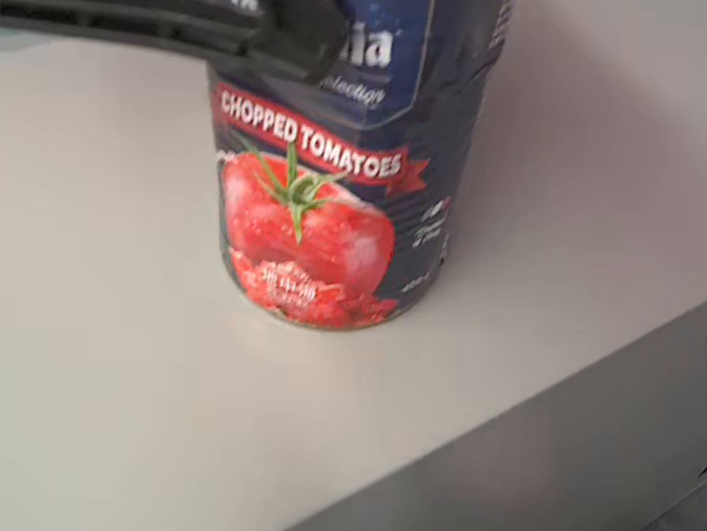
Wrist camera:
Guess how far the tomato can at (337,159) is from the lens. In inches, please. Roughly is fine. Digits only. 6
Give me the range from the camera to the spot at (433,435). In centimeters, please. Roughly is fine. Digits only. 19
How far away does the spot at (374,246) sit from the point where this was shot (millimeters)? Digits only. 182
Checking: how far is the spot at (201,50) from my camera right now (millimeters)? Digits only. 133
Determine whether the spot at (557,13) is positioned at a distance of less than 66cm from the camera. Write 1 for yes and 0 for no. 1
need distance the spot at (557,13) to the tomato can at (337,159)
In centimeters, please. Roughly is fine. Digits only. 22
